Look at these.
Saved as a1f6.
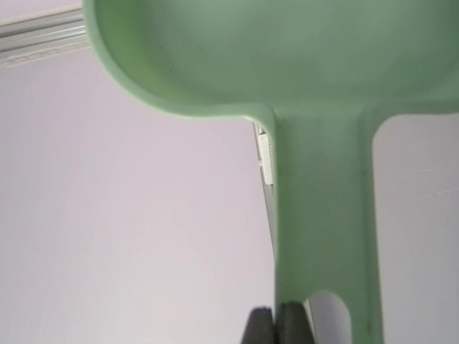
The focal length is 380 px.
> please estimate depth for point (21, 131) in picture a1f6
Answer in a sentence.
The depth is 575mm.
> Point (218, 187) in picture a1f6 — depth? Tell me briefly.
About 497mm from the camera.
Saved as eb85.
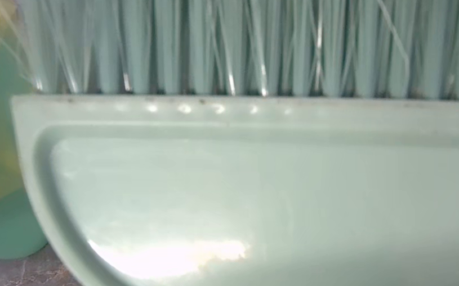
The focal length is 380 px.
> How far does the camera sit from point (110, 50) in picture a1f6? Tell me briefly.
109mm.
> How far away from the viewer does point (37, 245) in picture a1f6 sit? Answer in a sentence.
The camera is 532mm from point (37, 245) in picture a1f6.
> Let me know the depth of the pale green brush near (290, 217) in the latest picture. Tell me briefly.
Maybe 77mm.
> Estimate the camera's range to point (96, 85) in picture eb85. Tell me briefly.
Approximately 89mm.
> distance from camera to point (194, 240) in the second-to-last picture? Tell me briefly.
Roughly 490mm.
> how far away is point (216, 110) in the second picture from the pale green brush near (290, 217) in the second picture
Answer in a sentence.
It comes to 26mm.
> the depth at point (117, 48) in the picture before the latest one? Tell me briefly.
Maybe 114mm.
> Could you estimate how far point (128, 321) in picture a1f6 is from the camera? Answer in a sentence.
Point (128, 321) in picture a1f6 sits about 487mm away.
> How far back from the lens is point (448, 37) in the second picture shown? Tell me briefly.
Somewhere near 74mm.
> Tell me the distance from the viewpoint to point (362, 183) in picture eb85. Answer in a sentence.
The camera is 75mm from point (362, 183) in picture eb85.
